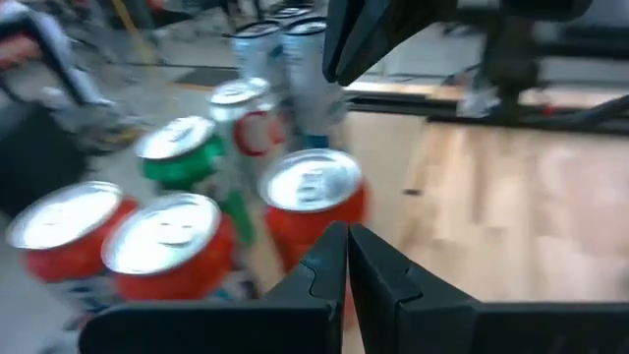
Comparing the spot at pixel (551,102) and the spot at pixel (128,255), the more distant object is the spot at pixel (551,102).
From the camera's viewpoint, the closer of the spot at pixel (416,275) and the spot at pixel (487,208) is the spot at pixel (416,275).
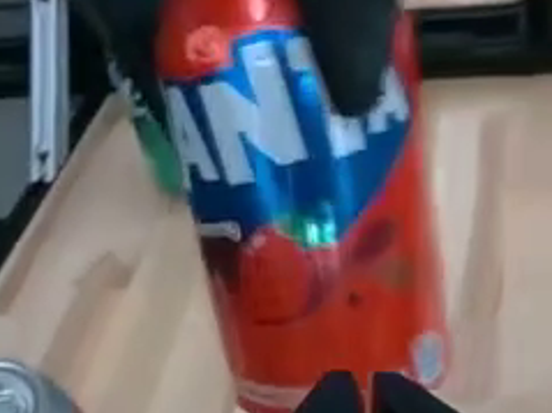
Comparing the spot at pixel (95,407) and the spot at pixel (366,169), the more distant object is the spot at pixel (95,407).
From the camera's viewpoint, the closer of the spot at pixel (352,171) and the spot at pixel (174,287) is the spot at pixel (352,171).
